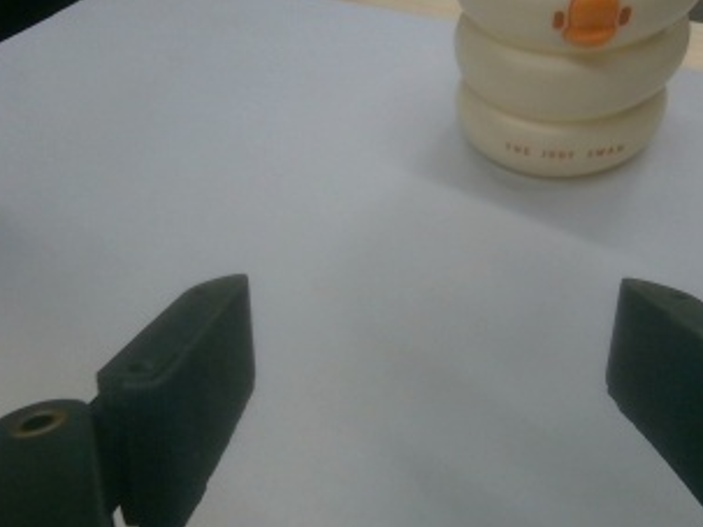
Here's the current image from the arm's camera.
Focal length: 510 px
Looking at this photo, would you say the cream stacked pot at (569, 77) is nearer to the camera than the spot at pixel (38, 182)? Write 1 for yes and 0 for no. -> 1
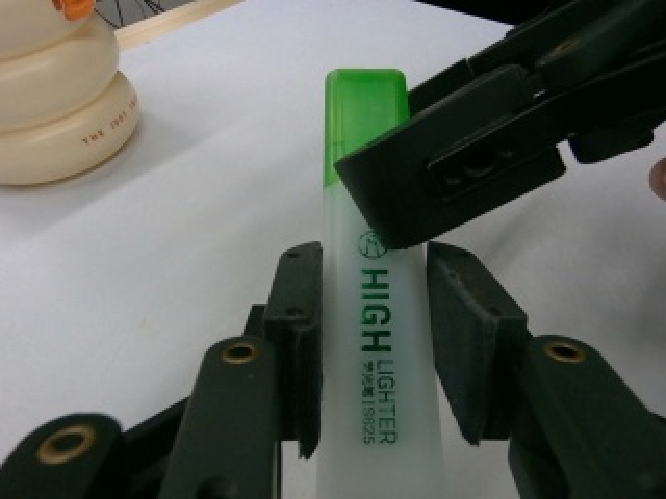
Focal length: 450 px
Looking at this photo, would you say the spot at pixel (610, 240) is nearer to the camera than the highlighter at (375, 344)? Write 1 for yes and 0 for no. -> 0
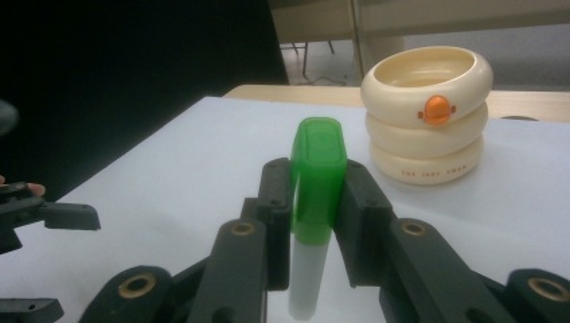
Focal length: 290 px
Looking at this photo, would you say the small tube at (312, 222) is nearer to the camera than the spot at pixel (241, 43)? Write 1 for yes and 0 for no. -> 1
